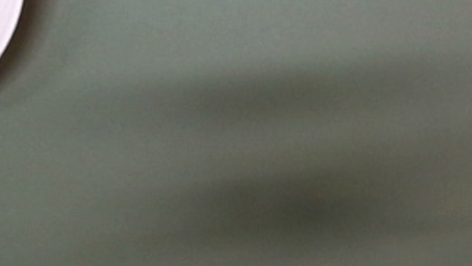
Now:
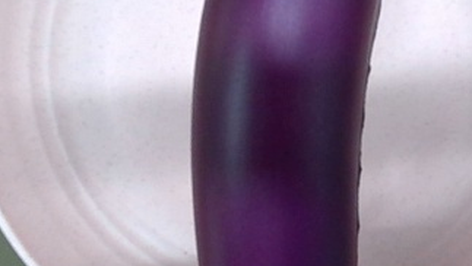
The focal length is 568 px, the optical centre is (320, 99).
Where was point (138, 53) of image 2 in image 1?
out of view
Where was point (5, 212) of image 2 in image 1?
out of view
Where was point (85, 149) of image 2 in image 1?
out of view
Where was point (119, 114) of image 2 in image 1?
out of view
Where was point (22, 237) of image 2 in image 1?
out of view
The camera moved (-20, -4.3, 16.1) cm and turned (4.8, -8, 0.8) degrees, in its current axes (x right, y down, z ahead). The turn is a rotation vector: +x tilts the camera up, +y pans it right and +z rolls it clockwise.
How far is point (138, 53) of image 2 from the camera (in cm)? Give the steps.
Same point in image 1: out of view, so can't triangulate
Estimated depth ≈ 19.0 cm
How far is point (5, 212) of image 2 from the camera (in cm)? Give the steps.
Same point in image 1: out of view, so can't triangulate
Estimated depth ≈ 17.6 cm
